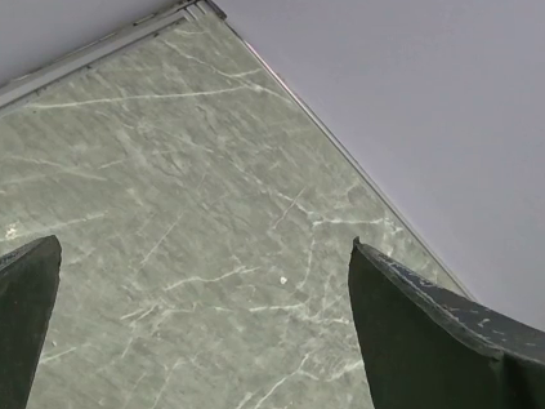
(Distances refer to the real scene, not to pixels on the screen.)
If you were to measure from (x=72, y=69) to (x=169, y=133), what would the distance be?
12.9 cm

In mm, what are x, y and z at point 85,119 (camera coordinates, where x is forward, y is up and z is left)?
(514, 90, 197)

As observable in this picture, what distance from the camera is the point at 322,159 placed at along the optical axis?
2.506 ft

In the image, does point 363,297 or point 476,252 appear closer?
point 363,297

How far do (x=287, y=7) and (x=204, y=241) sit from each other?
0.393 metres

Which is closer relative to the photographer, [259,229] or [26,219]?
[26,219]

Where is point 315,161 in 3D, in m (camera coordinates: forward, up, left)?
(0.746, 0.062, -0.061)

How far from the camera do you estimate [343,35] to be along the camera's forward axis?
2.390 feet

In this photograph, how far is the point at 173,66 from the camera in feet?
2.103

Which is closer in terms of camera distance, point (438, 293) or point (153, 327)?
point (438, 293)

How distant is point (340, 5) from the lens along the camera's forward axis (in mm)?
707

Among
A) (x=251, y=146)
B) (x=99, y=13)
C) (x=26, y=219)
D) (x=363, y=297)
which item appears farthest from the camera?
(x=251, y=146)

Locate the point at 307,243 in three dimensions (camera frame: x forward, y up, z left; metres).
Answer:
(0.654, -0.049, -0.043)

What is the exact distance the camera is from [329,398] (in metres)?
0.562

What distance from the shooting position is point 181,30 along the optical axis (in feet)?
2.246

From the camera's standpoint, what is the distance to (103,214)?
478 mm

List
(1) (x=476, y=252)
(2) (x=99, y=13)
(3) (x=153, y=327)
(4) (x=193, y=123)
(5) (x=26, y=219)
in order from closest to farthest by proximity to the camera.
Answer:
1. (5) (x=26, y=219)
2. (3) (x=153, y=327)
3. (2) (x=99, y=13)
4. (4) (x=193, y=123)
5. (1) (x=476, y=252)

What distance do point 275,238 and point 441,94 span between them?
1.039 ft

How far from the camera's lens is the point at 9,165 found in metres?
0.436

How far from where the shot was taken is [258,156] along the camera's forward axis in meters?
0.670

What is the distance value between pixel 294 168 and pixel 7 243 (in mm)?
404

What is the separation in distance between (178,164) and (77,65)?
0.158 meters

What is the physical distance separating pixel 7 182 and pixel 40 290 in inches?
13.73
